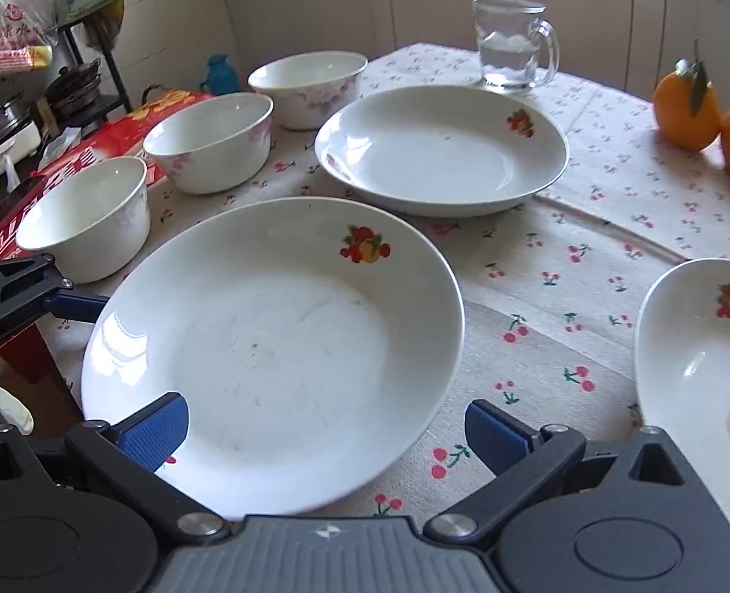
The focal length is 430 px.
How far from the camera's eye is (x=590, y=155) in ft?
1.03

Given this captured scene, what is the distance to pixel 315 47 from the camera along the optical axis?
1424 mm

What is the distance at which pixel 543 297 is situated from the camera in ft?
0.72

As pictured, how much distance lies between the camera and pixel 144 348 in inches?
8.01

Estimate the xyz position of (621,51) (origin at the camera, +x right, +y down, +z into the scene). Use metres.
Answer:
(0.662, -0.614, 0.816)

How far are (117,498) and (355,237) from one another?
189mm

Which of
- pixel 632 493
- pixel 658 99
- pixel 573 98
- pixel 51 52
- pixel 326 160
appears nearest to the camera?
pixel 632 493

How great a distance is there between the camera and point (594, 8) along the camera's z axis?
78.2cm

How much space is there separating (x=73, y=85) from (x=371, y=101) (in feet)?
4.19

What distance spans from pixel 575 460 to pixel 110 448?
3.87 inches

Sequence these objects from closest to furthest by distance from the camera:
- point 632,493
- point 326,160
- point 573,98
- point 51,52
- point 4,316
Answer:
point 632,493
point 4,316
point 326,160
point 573,98
point 51,52

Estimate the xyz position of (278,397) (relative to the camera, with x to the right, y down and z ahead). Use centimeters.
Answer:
(-3.8, 4.5, 18.8)

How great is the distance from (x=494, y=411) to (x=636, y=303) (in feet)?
0.51

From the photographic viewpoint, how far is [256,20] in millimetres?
1472

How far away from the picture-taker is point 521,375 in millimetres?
188

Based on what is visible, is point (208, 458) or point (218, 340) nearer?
point (208, 458)

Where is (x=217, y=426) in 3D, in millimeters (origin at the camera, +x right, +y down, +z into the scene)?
(-66, 59, 181)

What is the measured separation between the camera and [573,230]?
25.1 cm

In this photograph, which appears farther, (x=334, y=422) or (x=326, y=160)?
(x=326, y=160)

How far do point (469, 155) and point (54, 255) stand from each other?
0.30 meters

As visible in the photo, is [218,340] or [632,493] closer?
[632,493]

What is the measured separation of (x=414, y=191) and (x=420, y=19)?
1134mm

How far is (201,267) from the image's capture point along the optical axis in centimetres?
23.5
